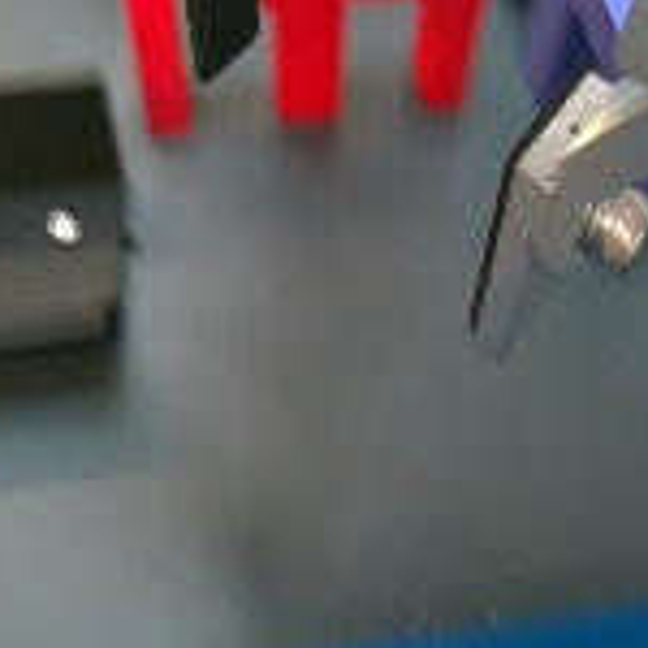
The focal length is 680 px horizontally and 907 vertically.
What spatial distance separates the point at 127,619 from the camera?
0.231 m

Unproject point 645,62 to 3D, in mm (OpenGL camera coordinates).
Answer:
(46, 28, -96)

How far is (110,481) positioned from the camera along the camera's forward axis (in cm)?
25.0

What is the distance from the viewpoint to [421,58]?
335 millimetres

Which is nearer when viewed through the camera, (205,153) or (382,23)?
(205,153)

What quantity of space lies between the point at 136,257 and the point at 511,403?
165 millimetres

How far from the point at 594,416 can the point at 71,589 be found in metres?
0.204

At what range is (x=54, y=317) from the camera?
234 mm

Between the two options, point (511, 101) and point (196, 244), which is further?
point (511, 101)

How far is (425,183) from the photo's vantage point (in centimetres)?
31.6

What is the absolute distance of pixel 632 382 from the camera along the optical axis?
0.913 feet

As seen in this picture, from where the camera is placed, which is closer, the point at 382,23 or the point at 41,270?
the point at 41,270

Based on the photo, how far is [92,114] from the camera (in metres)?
0.276

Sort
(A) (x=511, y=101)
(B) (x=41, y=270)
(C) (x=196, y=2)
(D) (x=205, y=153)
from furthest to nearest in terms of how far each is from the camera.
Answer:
(A) (x=511, y=101) > (D) (x=205, y=153) > (B) (x=41, y=270) > (C) (x=196, y=2)

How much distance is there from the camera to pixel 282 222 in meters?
0.302

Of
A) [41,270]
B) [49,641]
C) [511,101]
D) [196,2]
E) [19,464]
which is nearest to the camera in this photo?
[196,2]

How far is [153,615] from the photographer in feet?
0.762

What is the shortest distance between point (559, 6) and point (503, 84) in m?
0.045

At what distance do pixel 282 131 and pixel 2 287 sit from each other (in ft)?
0.449

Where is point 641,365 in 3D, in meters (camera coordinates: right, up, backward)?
(0.132, -0.013, -0.282)

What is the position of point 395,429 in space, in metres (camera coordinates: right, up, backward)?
(0.028, -0.031, -0.265)

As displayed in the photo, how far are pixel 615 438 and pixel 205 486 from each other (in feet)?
0.527

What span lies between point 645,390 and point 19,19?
13.05 inches
